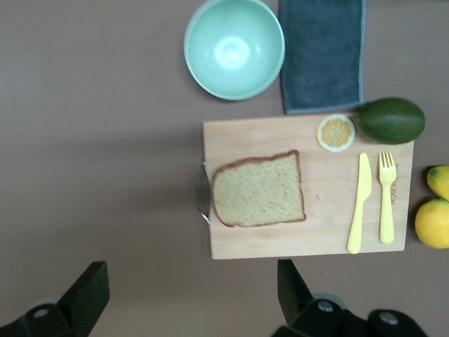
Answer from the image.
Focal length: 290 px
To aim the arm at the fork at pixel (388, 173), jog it 29.4 centimeters to the right and 0.3 centimeters up.
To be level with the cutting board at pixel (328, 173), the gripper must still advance 30.1 centimeters.
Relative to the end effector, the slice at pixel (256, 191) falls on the right.
